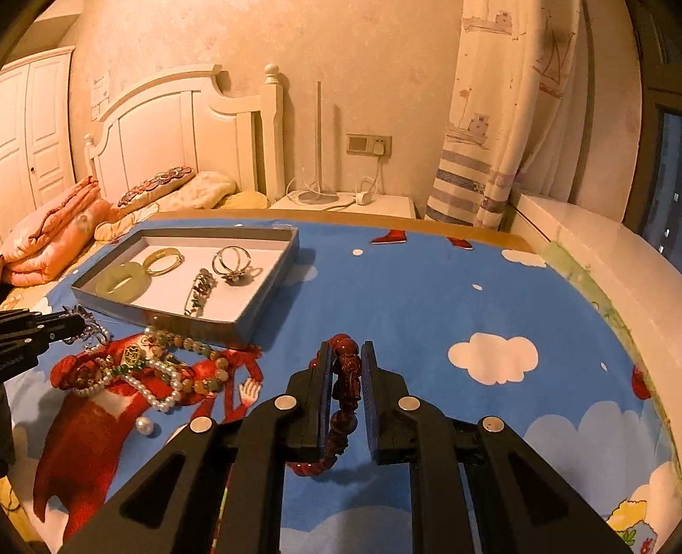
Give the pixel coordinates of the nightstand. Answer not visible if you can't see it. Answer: (344, 201)
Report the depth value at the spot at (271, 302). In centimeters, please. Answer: approx. 26.0 cm
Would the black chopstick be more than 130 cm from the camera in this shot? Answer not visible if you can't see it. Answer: not visible
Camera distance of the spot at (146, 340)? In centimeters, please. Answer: approx. 20.8 cm
